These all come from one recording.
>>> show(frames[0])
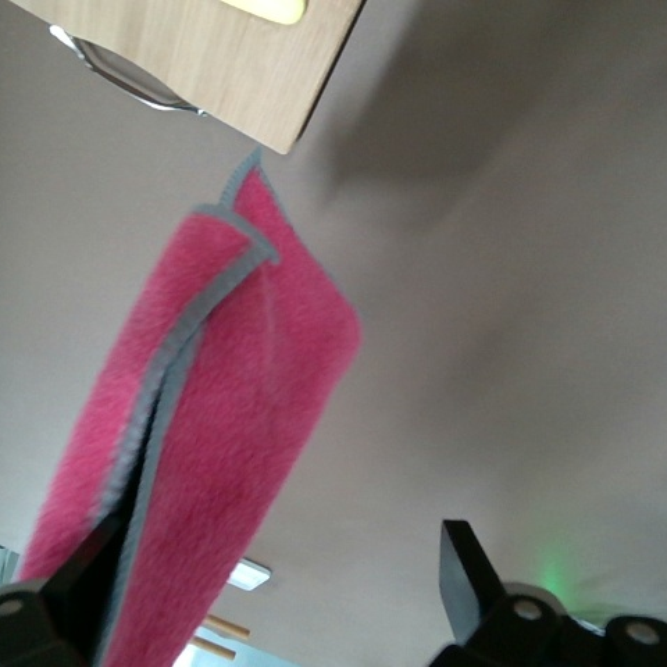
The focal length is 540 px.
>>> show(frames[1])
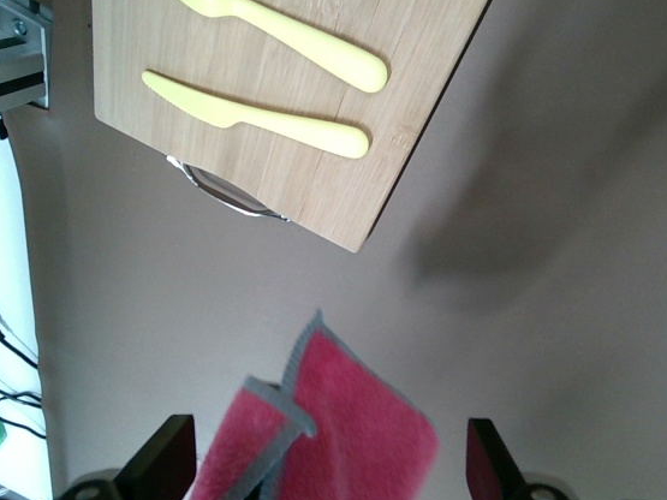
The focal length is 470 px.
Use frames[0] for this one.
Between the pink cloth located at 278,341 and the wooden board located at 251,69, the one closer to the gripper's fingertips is the pink cloth.
